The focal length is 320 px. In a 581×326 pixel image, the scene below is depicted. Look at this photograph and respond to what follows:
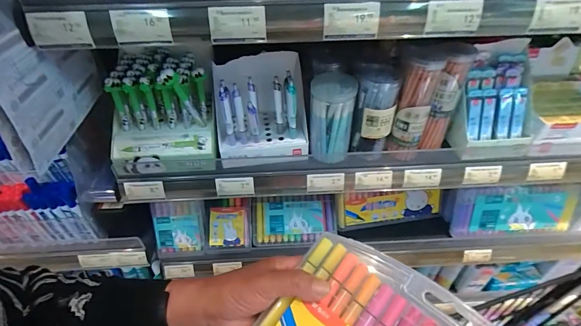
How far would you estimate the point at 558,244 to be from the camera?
28.94 inches

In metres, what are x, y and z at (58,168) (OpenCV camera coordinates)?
(-0.438, 0.011, 0.598)

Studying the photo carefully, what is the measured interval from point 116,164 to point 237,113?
0.718 ft

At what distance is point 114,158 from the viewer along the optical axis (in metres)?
0.524

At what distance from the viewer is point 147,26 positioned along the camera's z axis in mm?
373

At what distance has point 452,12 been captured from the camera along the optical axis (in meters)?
0.379

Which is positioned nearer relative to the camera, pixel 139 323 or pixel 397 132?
pixel 139 323

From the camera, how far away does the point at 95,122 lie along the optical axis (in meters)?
0.736

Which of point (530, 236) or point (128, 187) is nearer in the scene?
point (128, 187)

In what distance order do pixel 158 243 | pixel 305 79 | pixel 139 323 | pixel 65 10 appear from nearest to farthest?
pixel 139 323 < pixel 65 10 < pixel 305 79 < pixel 158 243

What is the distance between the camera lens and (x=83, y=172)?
0.613 m

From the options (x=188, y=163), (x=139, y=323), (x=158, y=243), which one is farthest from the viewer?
(x=158, y=243)

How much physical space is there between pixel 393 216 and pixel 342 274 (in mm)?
484

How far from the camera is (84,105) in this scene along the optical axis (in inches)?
19.35

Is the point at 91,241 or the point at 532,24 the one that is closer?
the point at 532,24

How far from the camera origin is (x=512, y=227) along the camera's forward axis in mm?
726

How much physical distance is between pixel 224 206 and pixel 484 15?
0.591m

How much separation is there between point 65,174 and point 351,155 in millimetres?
542

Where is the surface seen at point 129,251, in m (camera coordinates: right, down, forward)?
(-0.345, 0.189, 0.677)

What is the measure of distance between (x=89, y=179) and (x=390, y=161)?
0.574 m

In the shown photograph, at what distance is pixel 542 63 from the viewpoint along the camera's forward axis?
1.993 ft

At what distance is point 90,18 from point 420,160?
523 millimetres

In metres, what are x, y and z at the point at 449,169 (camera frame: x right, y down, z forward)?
(0.284, 0.012, 0.565)
